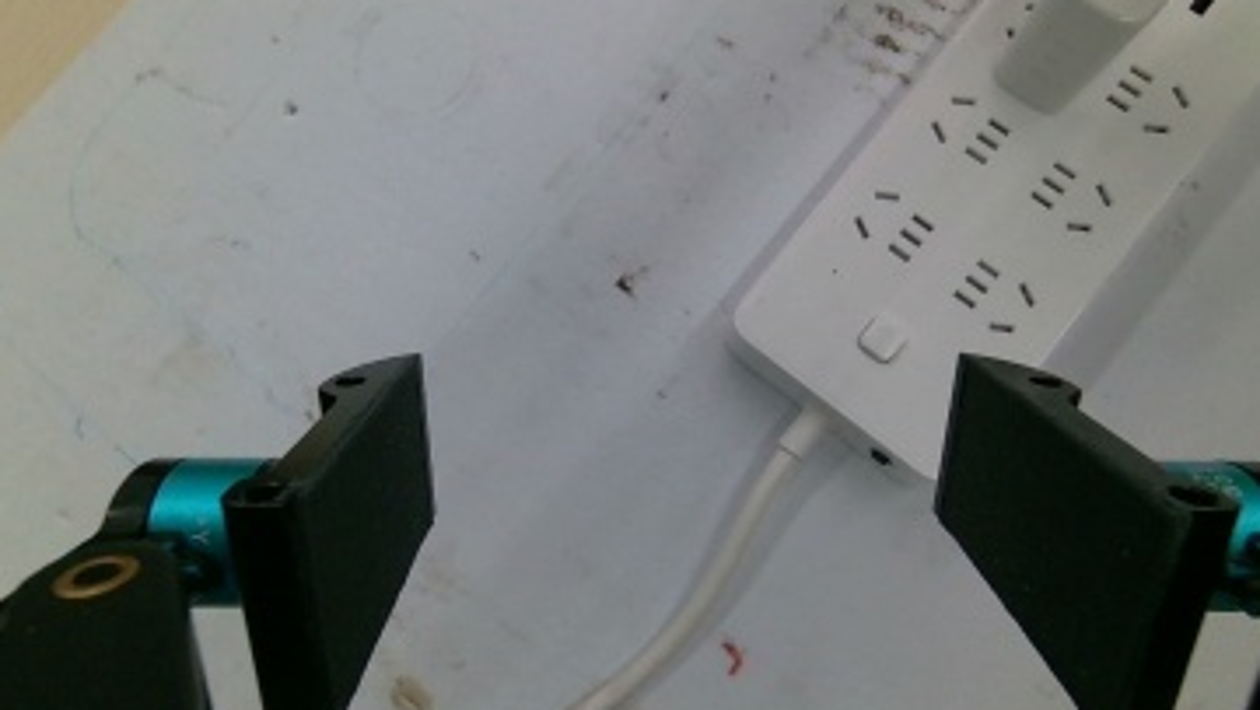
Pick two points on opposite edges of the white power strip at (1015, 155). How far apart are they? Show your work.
Real size ≈ 8.7 cm
Edges: (924, 78), (1133, 254)
Size in the image = √((1133 - 924)² + (254 - 78)²) = 273 px
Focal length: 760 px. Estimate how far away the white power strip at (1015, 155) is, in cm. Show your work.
Depth = focal length · real size / size in the image = 760 · 8.7 / 273 = 24.2 cm
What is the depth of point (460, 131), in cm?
29.5
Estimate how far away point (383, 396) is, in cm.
9.9
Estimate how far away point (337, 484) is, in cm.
8.3
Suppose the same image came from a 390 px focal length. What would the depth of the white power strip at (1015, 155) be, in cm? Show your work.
Depth = focal length · real size / size in the image = 390 · 8.7 / 273 = 12.4 cm
